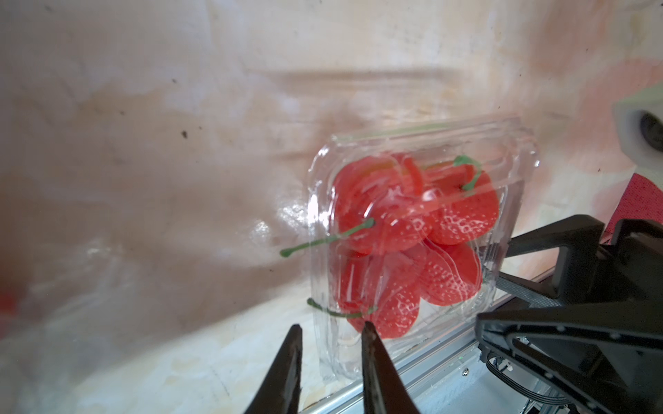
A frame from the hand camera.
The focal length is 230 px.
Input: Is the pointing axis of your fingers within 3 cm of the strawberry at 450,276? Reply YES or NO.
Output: NO
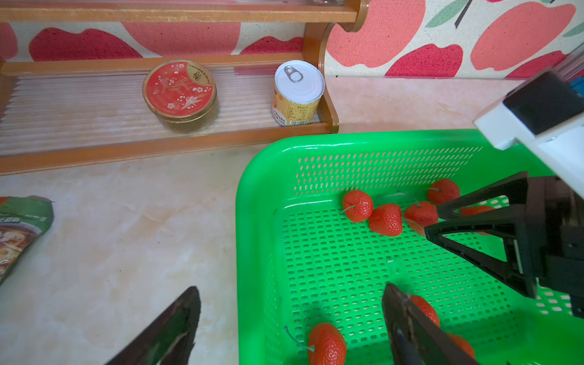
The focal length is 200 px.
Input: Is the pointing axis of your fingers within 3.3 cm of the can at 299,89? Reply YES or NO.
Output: NO
